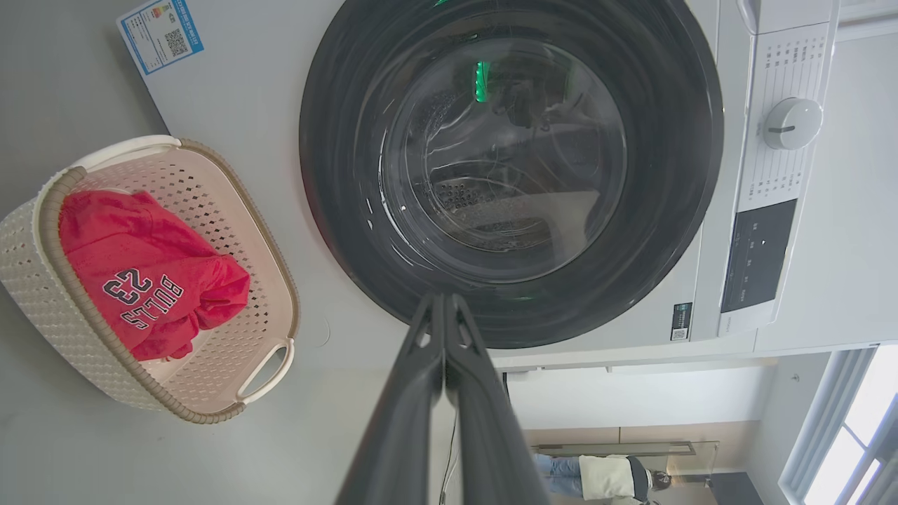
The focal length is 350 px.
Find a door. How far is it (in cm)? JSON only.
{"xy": [511, 167], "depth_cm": 45.4}
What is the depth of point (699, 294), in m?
0.46
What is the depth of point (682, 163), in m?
0.36
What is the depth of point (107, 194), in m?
0.30
